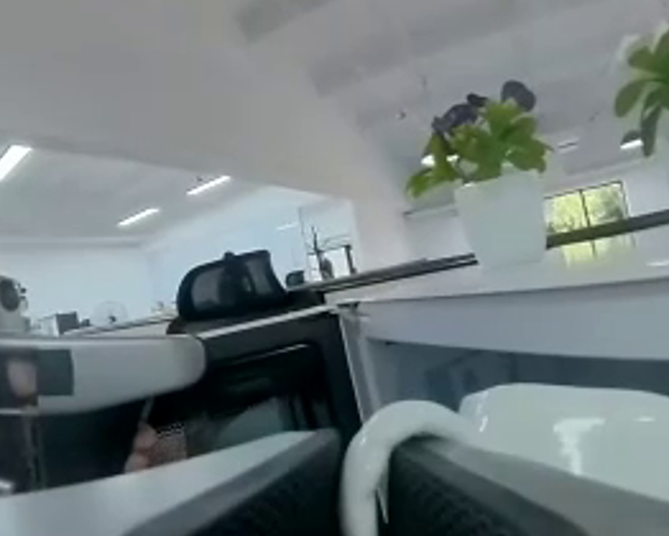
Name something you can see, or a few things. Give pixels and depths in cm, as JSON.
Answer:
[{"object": "handle", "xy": [366, 498], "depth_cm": 9.8}]

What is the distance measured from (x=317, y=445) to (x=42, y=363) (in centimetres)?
12.5

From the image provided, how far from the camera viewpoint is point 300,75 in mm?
4323

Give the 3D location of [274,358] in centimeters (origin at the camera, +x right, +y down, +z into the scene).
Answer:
(-4.6, 7.0, 29.3)

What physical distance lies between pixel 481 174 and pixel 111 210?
228.97 inches

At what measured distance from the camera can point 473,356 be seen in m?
0.390

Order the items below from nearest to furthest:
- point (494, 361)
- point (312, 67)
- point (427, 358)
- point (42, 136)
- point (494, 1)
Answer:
1. point (427, 358)
2. point (494, 361)
3. point (42, 136)
4. point (494, 1)
5. point (312, 67)

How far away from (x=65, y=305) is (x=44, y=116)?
3489 mm

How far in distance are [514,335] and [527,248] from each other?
131 millimetres

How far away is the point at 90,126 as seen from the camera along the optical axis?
2446 mm

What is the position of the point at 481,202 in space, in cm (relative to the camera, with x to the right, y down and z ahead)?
(11.5, -5.1, 28.6)

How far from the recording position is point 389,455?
0.324 feet

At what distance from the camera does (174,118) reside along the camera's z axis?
3071 mm

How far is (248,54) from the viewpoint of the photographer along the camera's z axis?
370.2 centimetres

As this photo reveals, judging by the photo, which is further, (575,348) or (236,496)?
(575,348)

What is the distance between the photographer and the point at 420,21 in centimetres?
356.7

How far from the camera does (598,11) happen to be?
10.197ft
